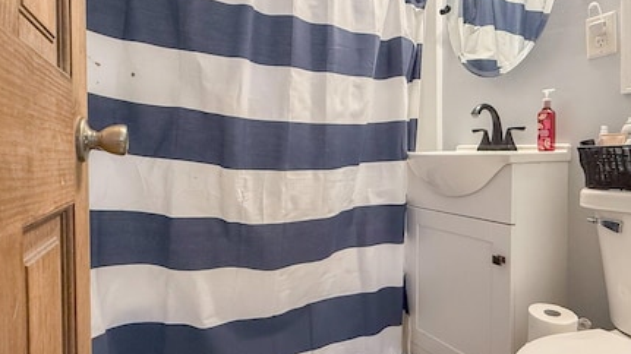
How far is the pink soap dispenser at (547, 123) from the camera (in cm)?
129.0
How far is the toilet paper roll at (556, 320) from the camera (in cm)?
106.0
